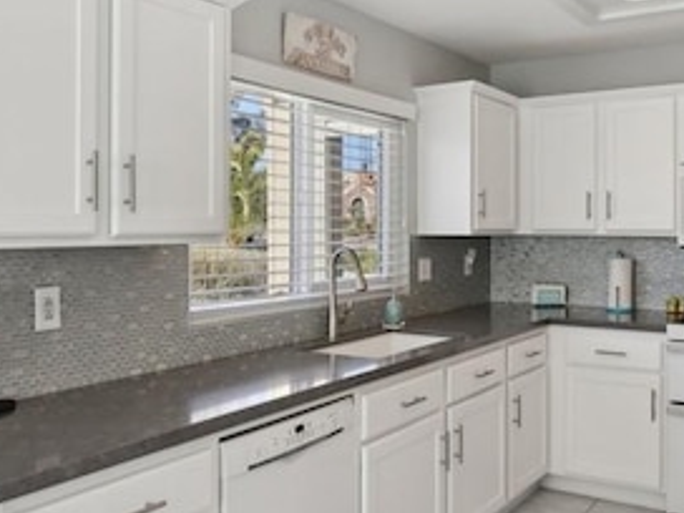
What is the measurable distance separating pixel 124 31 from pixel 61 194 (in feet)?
1.59

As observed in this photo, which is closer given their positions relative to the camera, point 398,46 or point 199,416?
point 199,416

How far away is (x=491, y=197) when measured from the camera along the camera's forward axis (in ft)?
13.4

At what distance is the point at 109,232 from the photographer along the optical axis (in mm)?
2113

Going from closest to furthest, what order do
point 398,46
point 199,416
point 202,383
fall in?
1. point 199,416
2. point 202,383
3. point 398,46

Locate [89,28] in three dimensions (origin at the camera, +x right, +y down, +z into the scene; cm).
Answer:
(-65, -59, 201)

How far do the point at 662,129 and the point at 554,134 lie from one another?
0.61 metres

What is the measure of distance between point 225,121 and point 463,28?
1951 mm

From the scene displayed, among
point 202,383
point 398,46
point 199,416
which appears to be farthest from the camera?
point 398,46

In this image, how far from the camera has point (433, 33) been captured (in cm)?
401

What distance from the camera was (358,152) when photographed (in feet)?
12.2

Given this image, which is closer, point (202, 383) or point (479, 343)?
point (202, 383)

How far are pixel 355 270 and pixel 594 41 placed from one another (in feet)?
6.49

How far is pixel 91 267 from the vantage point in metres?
2.43

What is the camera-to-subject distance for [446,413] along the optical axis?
9.92ft

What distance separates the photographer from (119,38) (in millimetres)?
2087

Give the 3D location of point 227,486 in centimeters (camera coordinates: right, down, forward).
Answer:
(-29, 59, 203)

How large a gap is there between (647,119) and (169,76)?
274cm

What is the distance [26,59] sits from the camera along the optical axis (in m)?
1.89

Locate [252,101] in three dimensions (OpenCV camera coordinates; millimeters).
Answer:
(-346, -622, 3049)

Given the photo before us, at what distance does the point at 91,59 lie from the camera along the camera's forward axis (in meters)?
2.02

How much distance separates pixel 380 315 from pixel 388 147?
883 mm

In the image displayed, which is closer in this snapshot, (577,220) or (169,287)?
(169,287)
